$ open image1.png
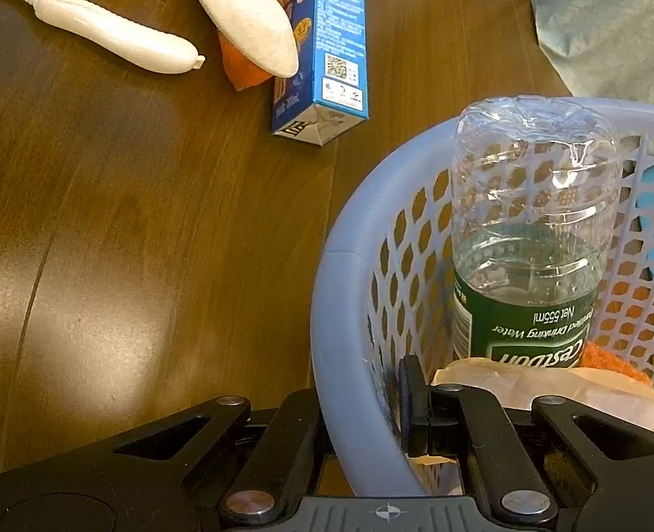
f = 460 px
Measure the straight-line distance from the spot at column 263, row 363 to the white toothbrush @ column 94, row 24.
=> around 8.1 inches
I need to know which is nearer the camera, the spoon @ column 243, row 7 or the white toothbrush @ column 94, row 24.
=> the spoon
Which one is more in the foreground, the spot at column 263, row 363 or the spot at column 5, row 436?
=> the spot at column 5, row 436
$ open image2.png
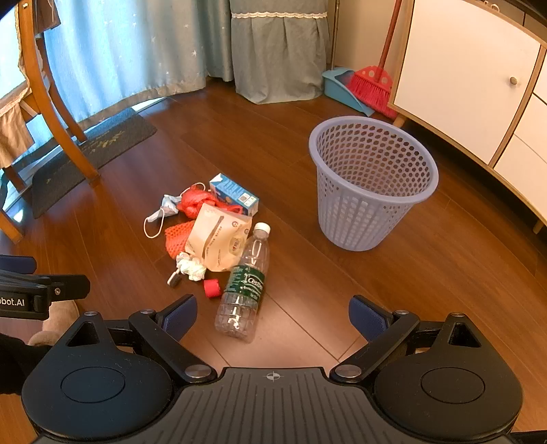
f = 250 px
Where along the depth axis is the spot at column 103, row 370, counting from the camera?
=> around 2.0 inches
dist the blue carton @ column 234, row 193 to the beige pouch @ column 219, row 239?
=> around 5.5 inches
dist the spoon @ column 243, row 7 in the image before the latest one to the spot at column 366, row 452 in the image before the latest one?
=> around 7.4 inches
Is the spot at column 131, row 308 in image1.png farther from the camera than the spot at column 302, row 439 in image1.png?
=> yes
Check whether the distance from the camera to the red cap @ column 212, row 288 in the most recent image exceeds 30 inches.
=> no
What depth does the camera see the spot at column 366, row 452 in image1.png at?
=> around 3.5 inches
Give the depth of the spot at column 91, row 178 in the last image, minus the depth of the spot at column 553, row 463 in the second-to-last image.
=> 26.6 inches
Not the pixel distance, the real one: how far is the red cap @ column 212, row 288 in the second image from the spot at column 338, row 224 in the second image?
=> around 10.9 inches
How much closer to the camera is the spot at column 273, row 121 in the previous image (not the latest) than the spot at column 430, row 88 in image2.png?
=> 12.3 inches
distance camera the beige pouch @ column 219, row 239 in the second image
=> around 20.6 inches
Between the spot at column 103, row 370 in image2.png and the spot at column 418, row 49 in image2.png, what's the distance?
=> around 36.0 inches
